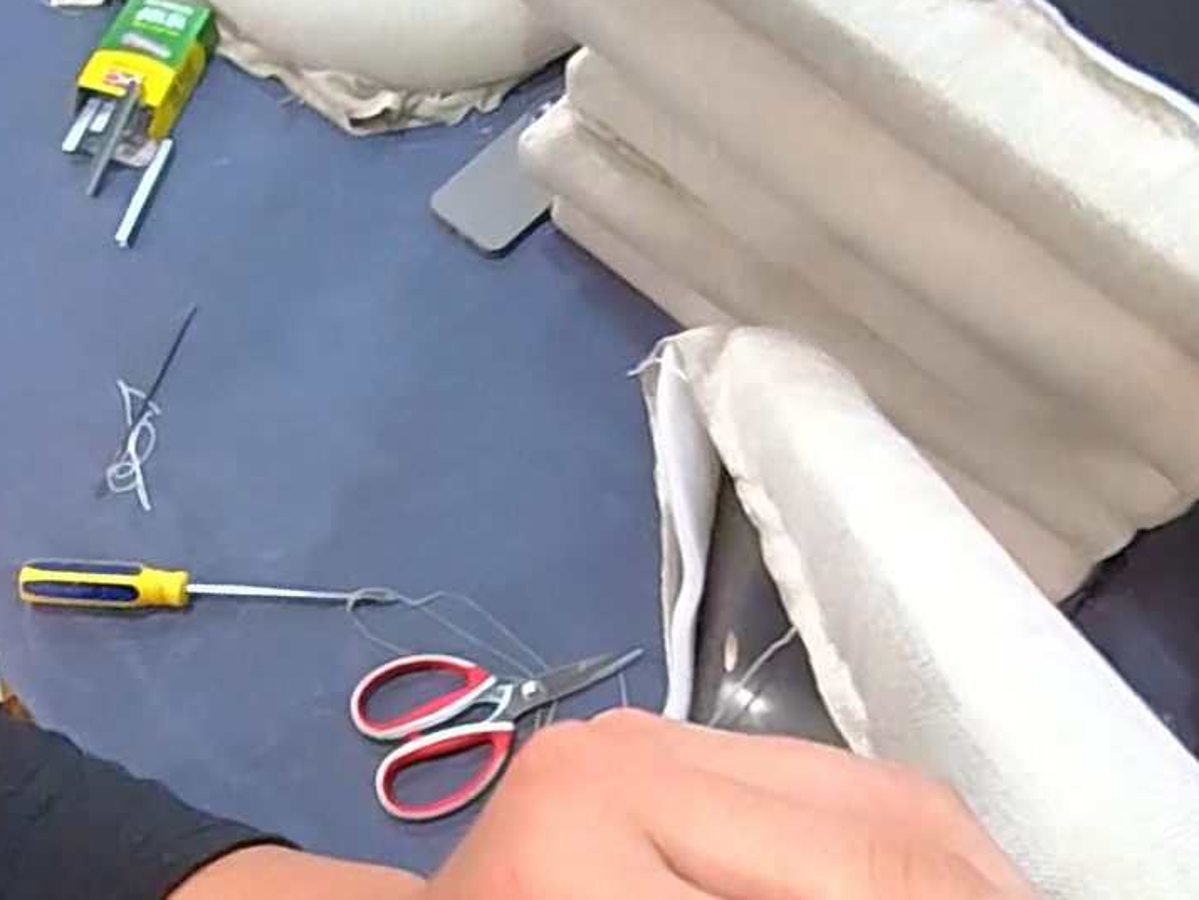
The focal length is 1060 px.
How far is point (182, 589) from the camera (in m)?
0.71
